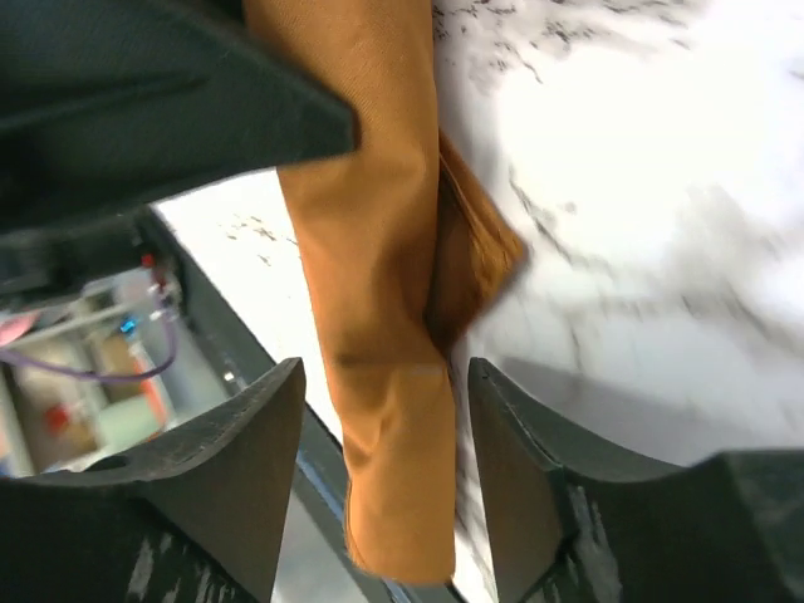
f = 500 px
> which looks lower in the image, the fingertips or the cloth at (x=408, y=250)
the fingertips
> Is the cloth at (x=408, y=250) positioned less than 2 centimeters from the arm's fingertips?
no
